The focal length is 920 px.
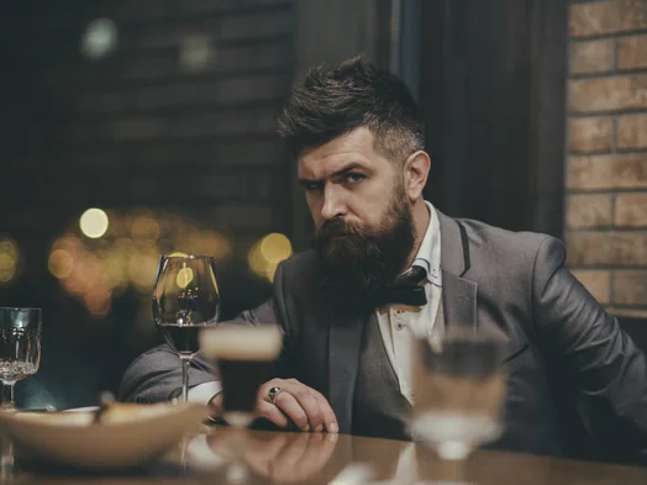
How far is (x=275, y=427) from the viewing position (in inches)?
62.6

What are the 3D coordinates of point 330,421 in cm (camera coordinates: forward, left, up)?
(154, -1, -30)

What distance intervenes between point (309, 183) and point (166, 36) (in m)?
1.88

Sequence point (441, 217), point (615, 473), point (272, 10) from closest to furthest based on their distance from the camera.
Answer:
point (615, 473) < point (441, 217) < point (272, 10)

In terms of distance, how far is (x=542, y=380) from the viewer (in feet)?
6.61

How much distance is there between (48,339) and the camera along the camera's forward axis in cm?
330

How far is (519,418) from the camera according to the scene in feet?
6.52

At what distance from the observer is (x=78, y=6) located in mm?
4010

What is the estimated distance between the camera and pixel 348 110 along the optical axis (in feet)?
6.85

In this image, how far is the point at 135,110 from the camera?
3792 millimetres

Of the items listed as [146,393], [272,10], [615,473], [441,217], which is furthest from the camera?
[272,10]

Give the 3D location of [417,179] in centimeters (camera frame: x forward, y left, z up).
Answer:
(227, -23, 16)

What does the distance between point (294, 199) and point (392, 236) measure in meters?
0.82

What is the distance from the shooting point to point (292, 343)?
2244 millimetres

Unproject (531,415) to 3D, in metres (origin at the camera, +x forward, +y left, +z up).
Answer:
(1.99, -0.45, -0.37)

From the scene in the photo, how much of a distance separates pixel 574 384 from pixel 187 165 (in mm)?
2089

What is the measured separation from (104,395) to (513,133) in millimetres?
1669

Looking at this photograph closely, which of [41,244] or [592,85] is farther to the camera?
[41,244]

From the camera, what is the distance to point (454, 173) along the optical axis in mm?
2634

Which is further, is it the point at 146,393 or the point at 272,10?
the point at 272,10

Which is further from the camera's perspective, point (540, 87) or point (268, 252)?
point (268, 252)

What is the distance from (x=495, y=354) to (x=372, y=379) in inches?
41.4

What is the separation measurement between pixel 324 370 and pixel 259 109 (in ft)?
5.10
